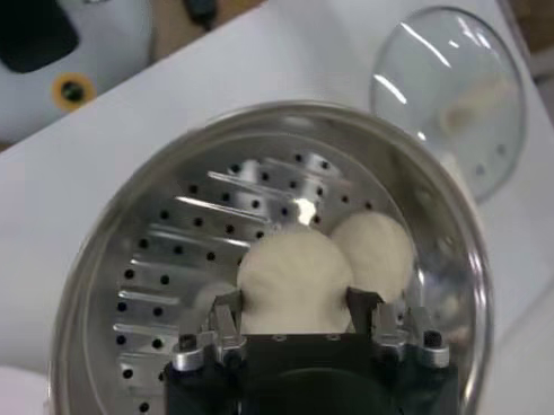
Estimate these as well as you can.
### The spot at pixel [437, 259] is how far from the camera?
Roughly 0.314 m.

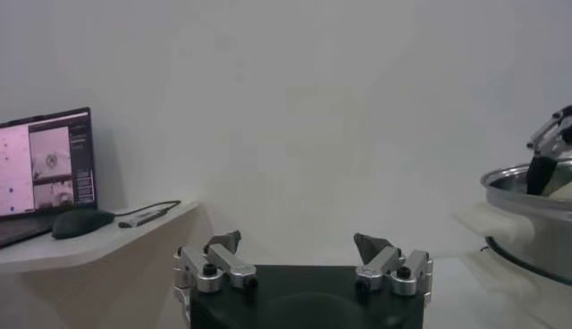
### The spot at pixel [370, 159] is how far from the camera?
Roughly 0.653 m.

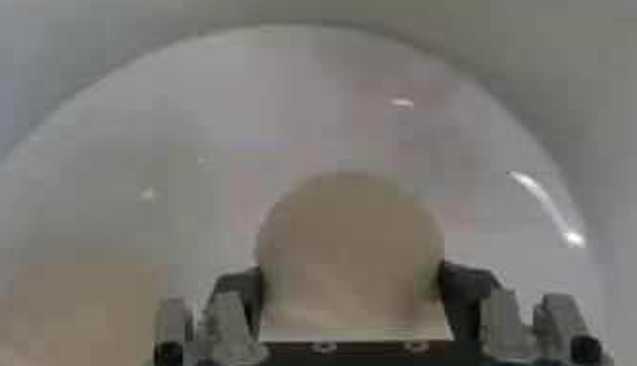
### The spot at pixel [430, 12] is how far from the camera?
Roughly 0.313 m.

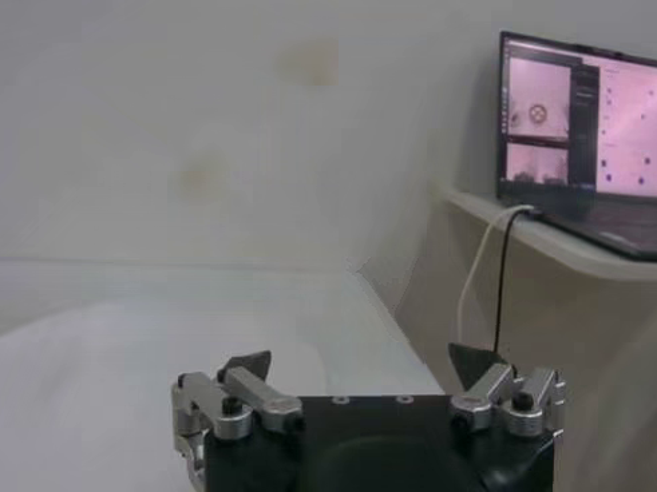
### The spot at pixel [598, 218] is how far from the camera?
Roughly 0.547 m.

